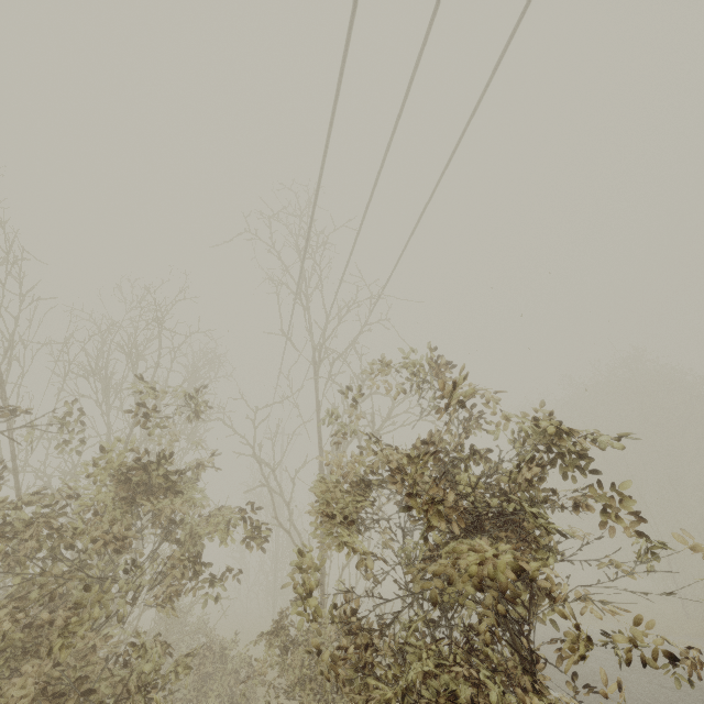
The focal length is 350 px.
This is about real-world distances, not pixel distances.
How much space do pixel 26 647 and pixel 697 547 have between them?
647 centimetres

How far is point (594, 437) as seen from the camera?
2.67m

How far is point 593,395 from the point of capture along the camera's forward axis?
1136 inches

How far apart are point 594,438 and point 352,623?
247cm

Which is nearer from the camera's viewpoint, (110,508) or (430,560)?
(430,560)

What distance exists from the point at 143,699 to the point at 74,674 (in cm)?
112

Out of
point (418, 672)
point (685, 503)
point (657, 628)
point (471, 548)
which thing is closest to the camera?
point (471, 548)

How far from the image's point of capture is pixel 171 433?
17.0ft

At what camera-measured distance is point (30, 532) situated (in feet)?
12.9

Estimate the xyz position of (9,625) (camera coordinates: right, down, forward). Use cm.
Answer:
(-341, 272, 350)

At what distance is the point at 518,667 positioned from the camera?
2957 millimetres

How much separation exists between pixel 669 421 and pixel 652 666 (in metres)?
30.2

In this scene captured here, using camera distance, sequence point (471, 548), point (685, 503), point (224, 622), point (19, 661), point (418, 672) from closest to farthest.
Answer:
point (471, 548), point (418, 672), point (19, 661), point (224, 622), point (685, 503)

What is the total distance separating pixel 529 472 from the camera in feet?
9.30

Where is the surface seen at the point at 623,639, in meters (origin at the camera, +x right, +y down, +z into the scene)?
(1.45, 1.53, 1.88)

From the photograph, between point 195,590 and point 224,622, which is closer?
point 195,590

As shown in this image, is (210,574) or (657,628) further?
(657,628)

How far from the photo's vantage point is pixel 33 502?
4.36m

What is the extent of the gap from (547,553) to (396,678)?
1753 mm

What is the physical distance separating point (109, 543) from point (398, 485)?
350 cm

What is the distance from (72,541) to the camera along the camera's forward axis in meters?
3.97

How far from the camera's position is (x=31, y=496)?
4.24 metres

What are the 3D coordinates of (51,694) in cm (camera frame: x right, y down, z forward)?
(-313, 356, 366)
